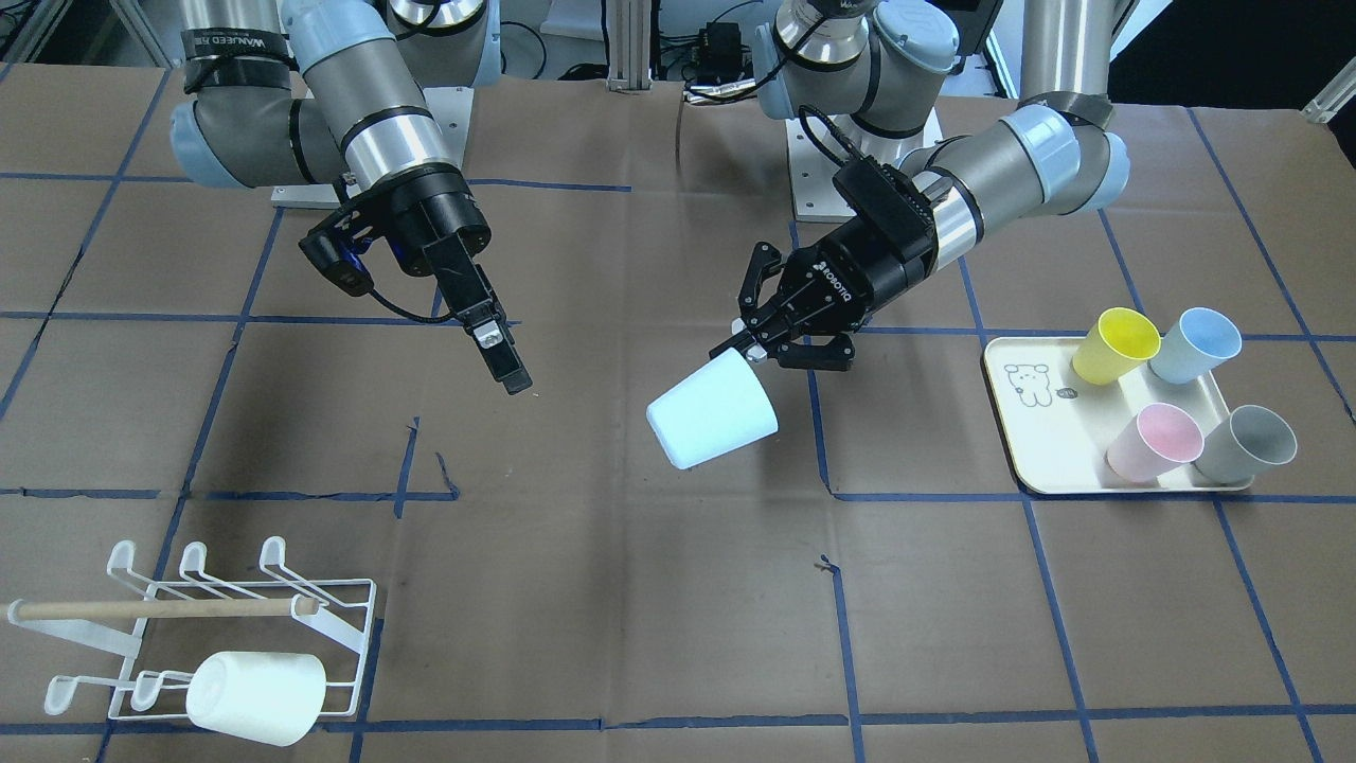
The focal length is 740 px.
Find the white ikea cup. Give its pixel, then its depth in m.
(274, 698), 0.608 m
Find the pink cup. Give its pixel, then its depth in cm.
(1161, 437), 88.1 cm
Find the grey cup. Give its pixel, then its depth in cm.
(1254, 438), 88.1 cm
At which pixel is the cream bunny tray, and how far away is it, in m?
(1060, 429), 0.919 m
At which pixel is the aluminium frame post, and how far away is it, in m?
(629, 19), 1.090 m
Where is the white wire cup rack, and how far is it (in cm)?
(160, 636), 74.9 cm
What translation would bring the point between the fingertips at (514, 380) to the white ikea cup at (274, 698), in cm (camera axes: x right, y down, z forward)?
-20.5, 26.1, 3.3
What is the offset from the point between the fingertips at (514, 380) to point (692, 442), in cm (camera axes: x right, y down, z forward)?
13.8, 4.6, -1.9
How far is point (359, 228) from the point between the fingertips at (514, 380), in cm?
16.7
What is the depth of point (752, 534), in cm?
83.7
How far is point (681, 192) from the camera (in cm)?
109.4
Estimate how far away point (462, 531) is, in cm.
82.6
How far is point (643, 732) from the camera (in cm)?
73.2
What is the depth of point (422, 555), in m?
0.806
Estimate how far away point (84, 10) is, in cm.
244.2
